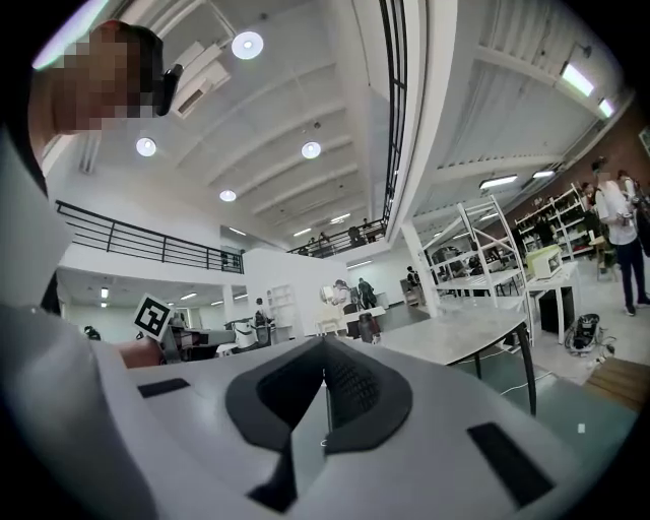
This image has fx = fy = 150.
> Let me check the distance from the spot at column 281, row 149 to the point at column 366, row 326. Use m.
5.94 metres
> Quick sanity check: the spot at column 290, row 135 more than 7 metres out from the camera? Reply YES or NO.
NO
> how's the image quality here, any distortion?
It's brightly lit but has strong fisheye distortion, dark corners and soft detail in the distance.
> I wonder if the point at column 366, row 326 is further away from the camera than the spot at column 281, row 149. Reply YES or NO.
NO
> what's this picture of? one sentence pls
A fisheye view from a gripper-mounted camera in a large white workshop-like room with tables, shelving, a railed upper level and several people, one of them close by at the left with a pixelated face.
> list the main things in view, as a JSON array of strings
["gripper", "person with pixelated face", "black-and-white square marker", "tables", "white metal frame", "shelves", "backpack or bag on the floor", "people in the background", "upper-level railing", "ceiling lights"]
> From where the camera sits, does the spot at column 368, row 179 lie nearer than the spot at column 294, row 125? Reply YES or NO.
NO
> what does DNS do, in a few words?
Translates domain names into IP addresses
